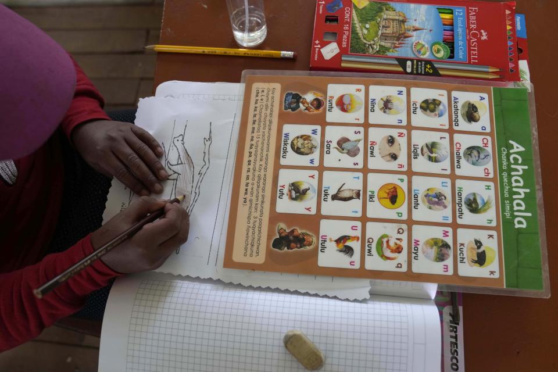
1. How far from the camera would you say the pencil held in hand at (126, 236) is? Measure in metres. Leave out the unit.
0.477
